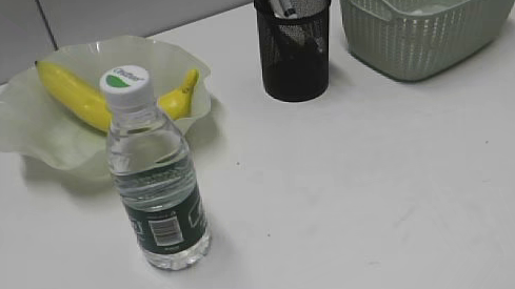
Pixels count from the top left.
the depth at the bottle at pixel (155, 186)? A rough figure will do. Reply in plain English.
The z-distance from the camera to the bottle at pixel (155, 186) is 14 inches.
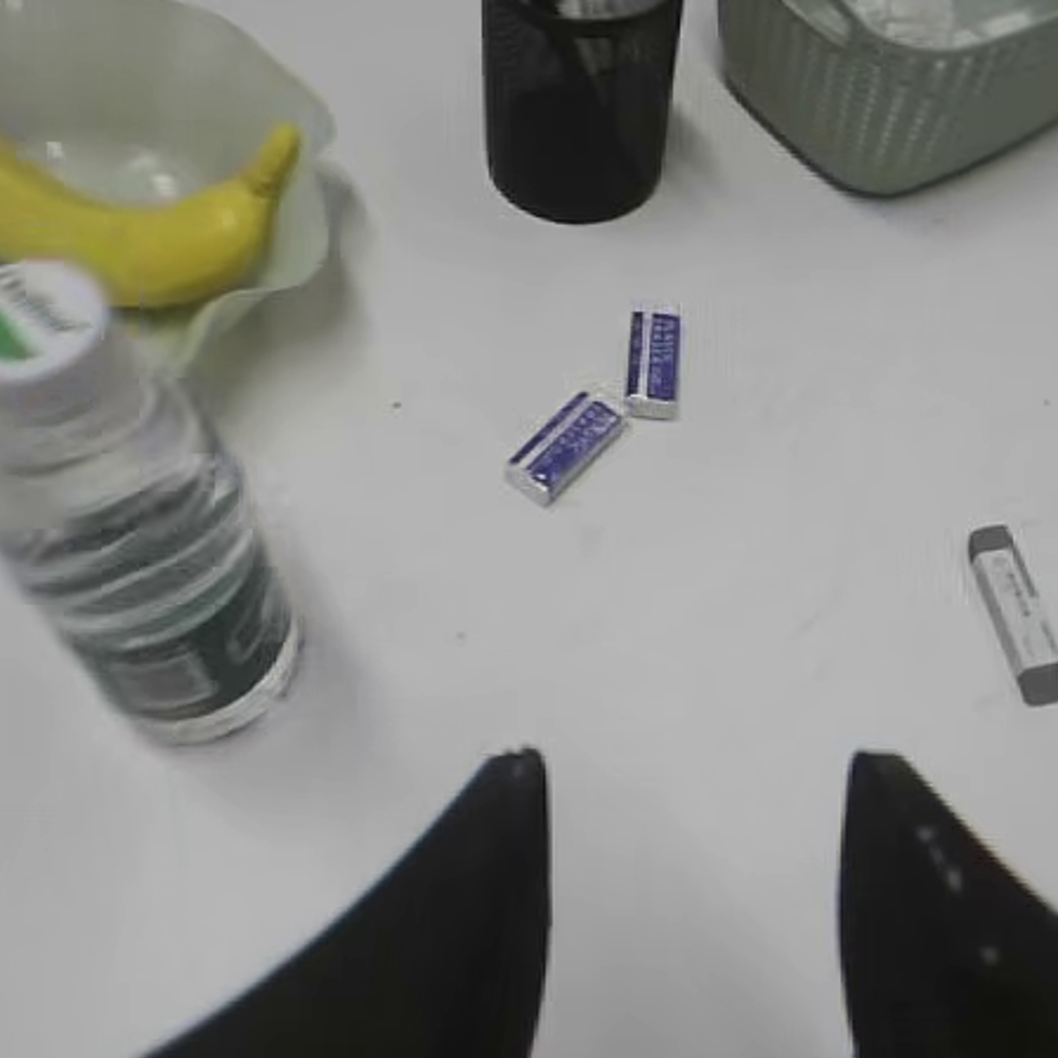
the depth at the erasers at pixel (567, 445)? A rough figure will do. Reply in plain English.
The z-distance from the camera to the erasers at pixel (567, 445) is 17 inches.
